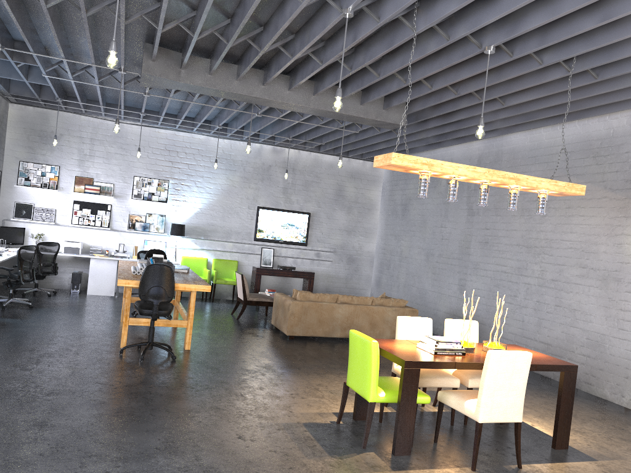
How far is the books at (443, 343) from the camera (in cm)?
495.4
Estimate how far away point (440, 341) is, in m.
4.938
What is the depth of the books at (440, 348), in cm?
494.3
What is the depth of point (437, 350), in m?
4.938
